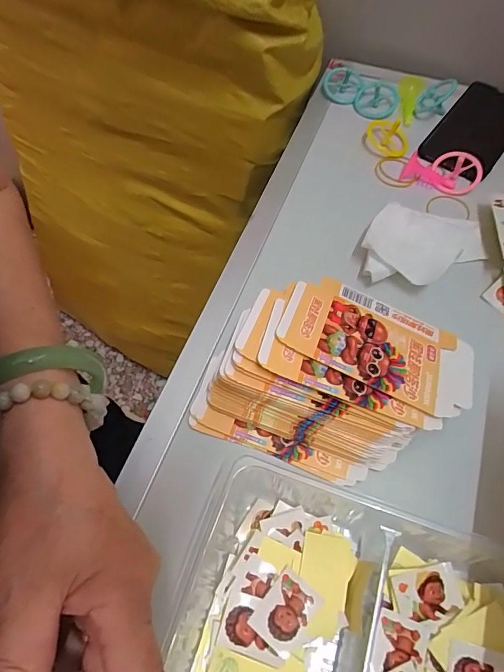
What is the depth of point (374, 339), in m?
0.311
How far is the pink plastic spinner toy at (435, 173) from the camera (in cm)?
44.8
